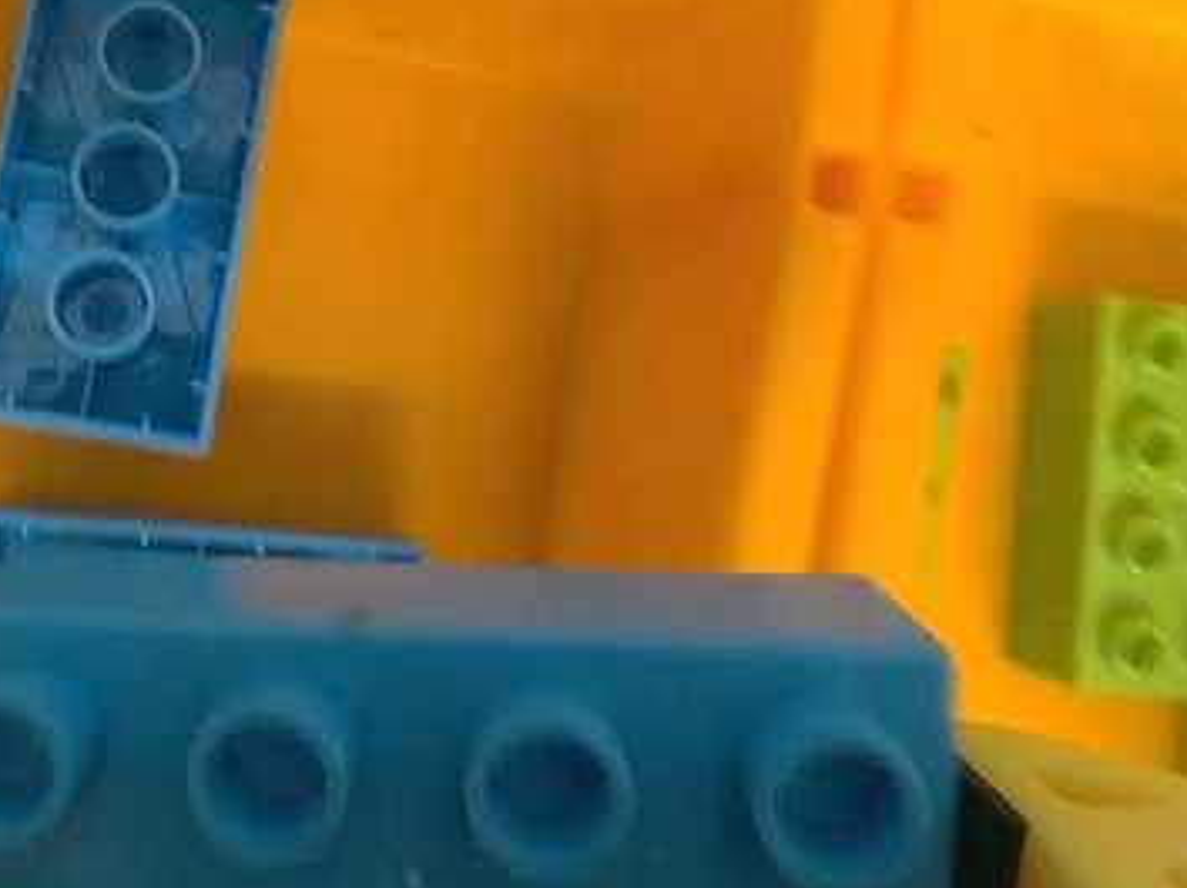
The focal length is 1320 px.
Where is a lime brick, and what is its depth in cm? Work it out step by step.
Position in the image: (1151, 497)
Edge pixels: (1131, 696), (1160, 298)
Apparent span = sqrt((1160 - 1131)^2 + (696 - 298)^2) = 399 px
Actual span ≈ 6.4 cm
Distance = focal length * actual span / apparent span = 1320 * 6.4 / 399 = 21.2 cm
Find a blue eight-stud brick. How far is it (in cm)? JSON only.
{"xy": [437, 826], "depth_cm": 7.7}
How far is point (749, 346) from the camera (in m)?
0.145
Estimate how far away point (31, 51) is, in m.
0.159
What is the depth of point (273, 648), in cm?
7.7
